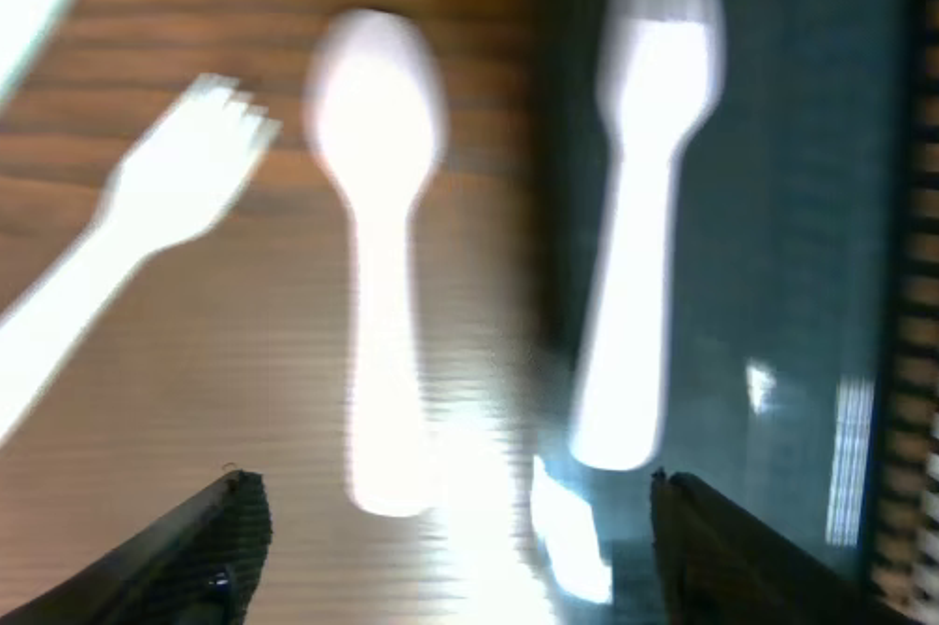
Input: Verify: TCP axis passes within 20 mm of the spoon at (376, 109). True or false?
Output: false
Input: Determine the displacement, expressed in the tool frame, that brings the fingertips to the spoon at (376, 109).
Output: left by 21 mm, up by 42 mm, forward by 109 mm
